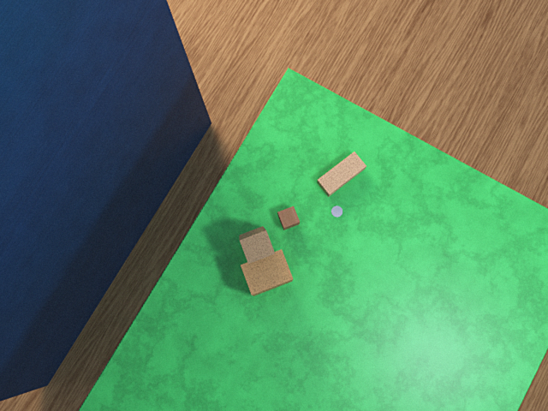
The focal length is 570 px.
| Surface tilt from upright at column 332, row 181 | 90 deg |
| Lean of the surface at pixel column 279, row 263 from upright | 90 deg |
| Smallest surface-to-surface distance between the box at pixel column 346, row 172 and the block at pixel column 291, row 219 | 7.6 cm |
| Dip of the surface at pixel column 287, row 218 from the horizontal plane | 0 deg |
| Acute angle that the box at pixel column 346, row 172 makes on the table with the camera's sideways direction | 38 deg |
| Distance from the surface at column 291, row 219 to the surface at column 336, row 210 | 10.6 cm |
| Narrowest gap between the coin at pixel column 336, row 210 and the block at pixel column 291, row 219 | 7.4 cm |
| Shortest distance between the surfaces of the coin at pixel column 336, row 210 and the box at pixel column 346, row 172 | 2.4 cm |
